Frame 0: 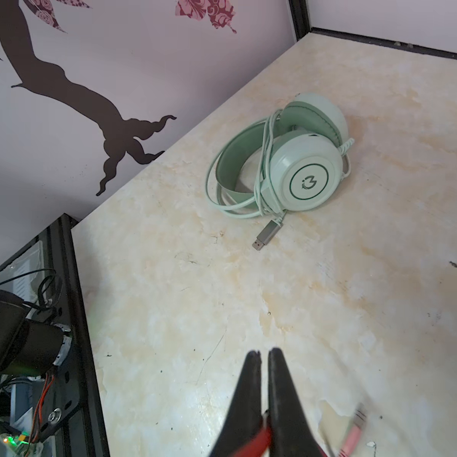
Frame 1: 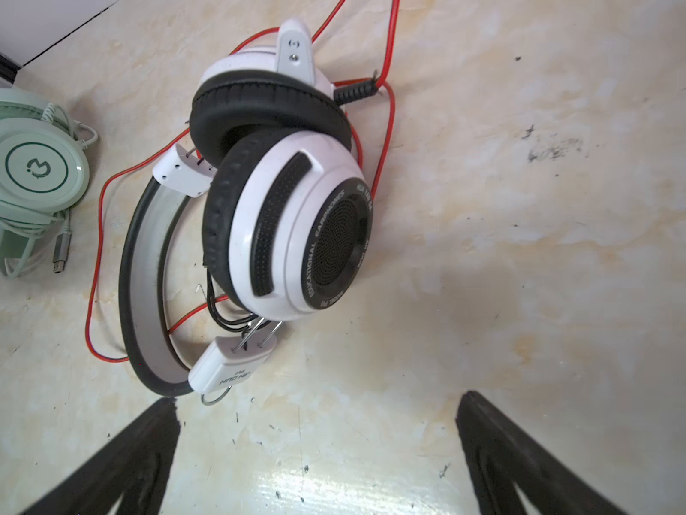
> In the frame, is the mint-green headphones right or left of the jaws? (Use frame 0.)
right
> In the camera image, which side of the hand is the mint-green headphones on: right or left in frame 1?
left
